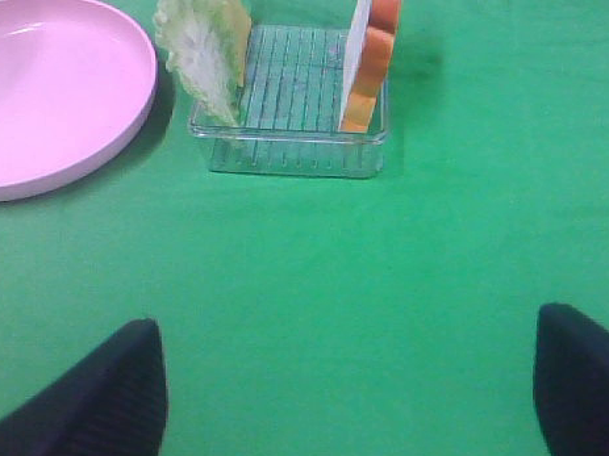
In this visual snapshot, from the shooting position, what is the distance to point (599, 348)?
97 mm

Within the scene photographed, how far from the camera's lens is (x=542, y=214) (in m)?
0.441

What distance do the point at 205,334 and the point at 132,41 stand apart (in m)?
0.261

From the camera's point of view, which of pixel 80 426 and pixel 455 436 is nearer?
pixel 80 426

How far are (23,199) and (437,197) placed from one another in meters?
0.281

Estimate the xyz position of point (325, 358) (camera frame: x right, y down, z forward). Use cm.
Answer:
(1.2, 7.5, 38.2)

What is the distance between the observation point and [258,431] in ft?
1.181

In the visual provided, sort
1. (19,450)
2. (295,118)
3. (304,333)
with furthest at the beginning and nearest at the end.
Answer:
(295,118) → (304,333) → (19,450)

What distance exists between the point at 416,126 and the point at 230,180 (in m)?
0.147

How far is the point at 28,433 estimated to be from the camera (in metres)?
0.083

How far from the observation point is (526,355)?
0.381 meters

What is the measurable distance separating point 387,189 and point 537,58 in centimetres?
20.0

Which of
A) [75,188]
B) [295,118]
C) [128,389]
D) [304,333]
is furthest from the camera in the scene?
[295,118]

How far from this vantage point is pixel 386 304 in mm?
402

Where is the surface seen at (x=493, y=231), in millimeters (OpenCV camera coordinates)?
(127, 3, 433)

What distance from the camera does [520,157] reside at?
473 millimetres

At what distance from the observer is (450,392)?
0.369m

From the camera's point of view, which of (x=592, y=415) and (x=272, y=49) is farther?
(x=272, y=49)

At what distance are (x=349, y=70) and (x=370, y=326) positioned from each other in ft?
0.639

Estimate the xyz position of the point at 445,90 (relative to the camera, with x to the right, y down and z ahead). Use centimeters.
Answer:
(11.3, -11.1, 51.8)

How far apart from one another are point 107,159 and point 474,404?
28.7 cm

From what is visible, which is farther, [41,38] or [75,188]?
[41,38]

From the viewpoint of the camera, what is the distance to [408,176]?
46.3 centimetres
